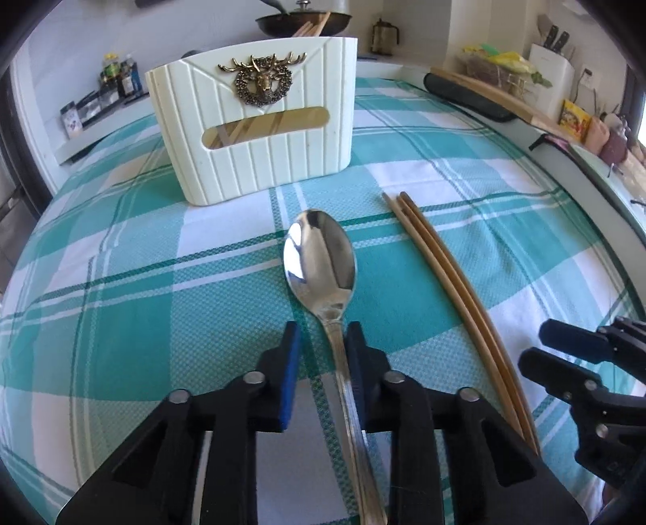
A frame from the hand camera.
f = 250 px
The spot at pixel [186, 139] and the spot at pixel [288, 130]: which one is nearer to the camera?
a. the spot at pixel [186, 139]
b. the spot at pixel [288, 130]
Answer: a
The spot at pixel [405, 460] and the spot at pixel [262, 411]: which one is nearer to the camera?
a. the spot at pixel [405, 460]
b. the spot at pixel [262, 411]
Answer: a
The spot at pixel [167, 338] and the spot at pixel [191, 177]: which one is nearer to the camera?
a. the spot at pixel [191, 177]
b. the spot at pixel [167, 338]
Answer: b
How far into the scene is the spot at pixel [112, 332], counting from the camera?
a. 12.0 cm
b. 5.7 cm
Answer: a
